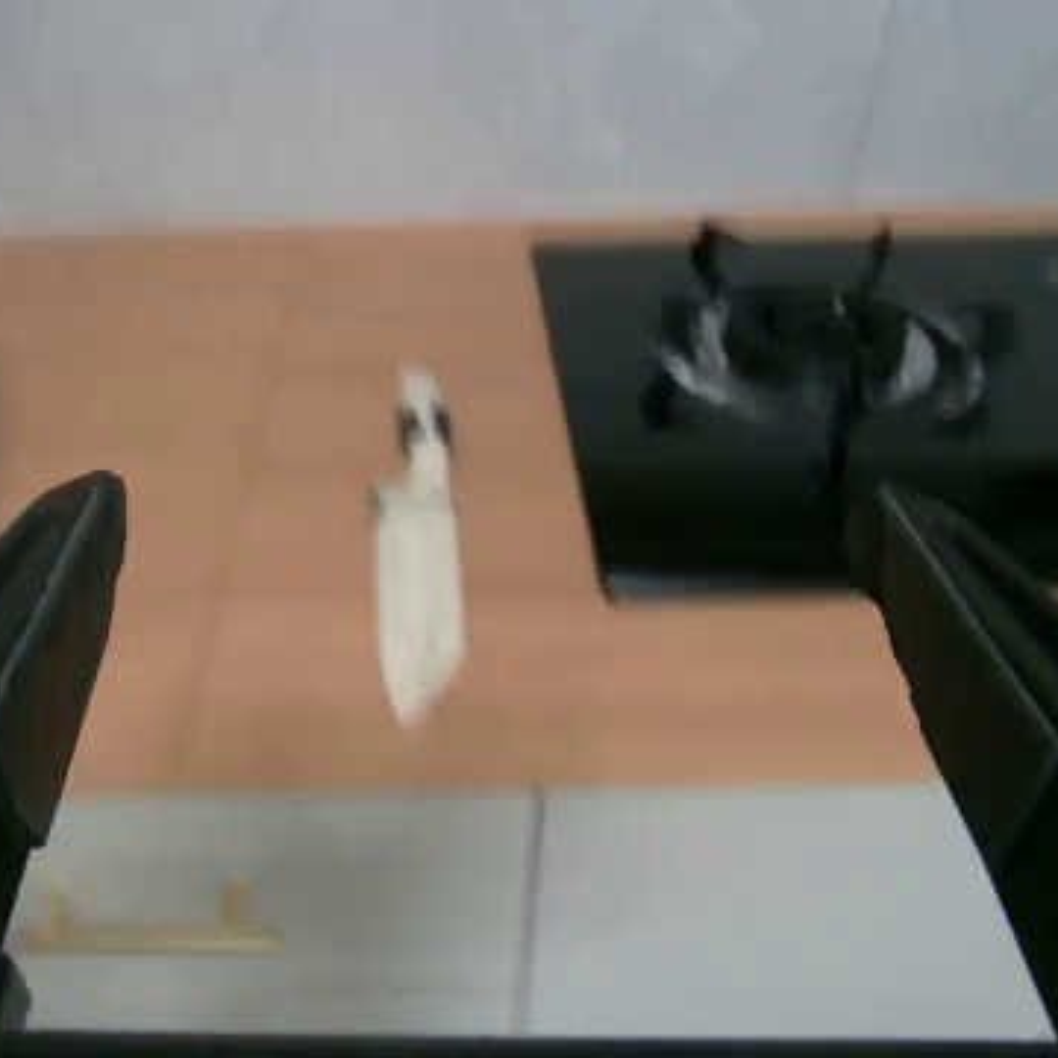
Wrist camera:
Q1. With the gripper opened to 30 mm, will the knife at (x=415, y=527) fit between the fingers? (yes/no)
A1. No

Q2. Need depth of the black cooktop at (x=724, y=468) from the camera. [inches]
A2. Approx. 21.3 in

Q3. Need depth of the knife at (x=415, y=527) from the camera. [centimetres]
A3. Approx. 48.9 cm

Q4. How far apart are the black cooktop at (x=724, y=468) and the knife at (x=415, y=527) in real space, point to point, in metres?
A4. Approx. 0.185 m

